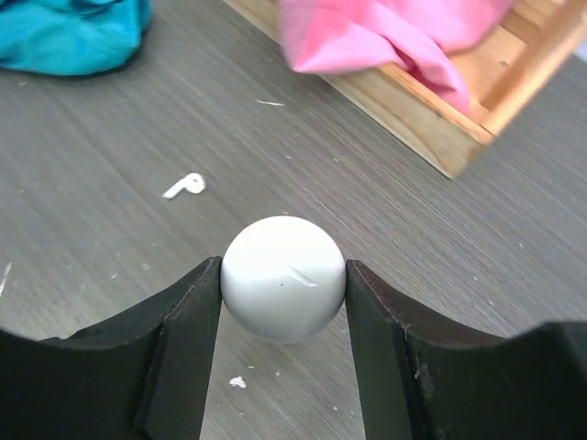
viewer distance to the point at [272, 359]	25 cm
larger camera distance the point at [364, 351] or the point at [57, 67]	the point at [57, 67]
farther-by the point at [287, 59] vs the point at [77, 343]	21 cm
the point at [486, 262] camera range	30 cm
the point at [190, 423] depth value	10 cm
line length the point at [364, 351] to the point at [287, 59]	23 cm
